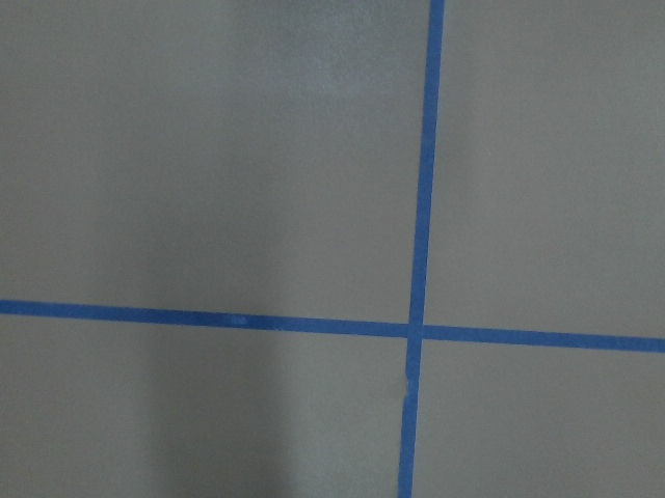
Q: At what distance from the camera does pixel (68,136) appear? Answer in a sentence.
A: Pixel (68,136) is at a depth of 32.9 cm.
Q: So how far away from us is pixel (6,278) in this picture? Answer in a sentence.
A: The range from the camera to pixel (6,278) is 32.6 cm.
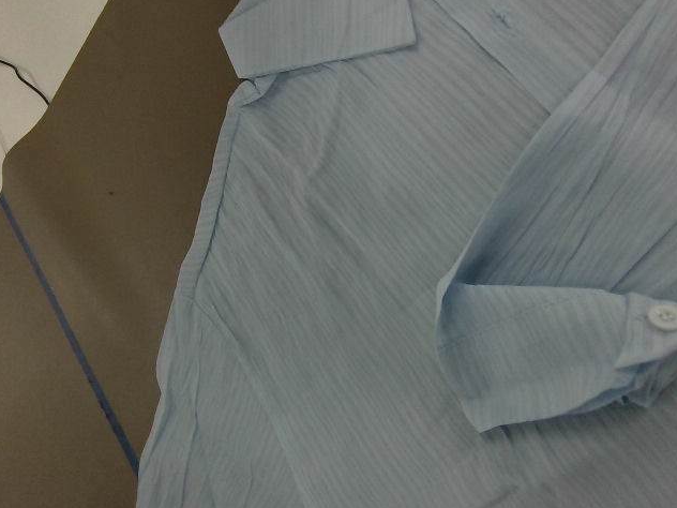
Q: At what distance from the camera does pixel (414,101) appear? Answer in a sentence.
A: Pixel (414,101) is at a depth of 26.9 cm.
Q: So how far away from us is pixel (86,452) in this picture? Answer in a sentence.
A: The range from the camera to pixel (86,452) is 41.6 cm.
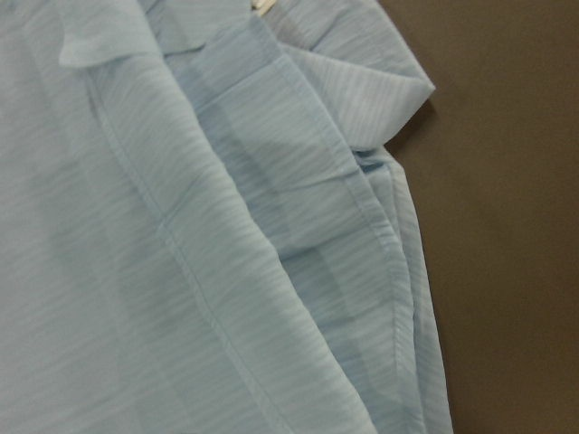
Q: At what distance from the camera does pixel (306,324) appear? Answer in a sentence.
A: Pixel (306,324) is at a depth of 21.4 cm.
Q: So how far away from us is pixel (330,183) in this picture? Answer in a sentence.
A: The range from the camera to pixel (330,183) is 21.7 cm.
